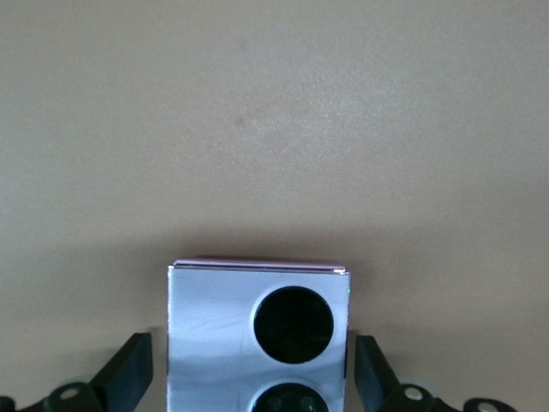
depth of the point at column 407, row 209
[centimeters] roughly 15.2 cm
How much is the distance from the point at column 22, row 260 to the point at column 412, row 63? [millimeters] roughly 192 mm
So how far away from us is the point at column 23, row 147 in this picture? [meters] roughly 0.150 m
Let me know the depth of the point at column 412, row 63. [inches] roughly 5.9 in
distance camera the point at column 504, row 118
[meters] roughly 0.150 m
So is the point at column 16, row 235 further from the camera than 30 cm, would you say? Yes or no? no
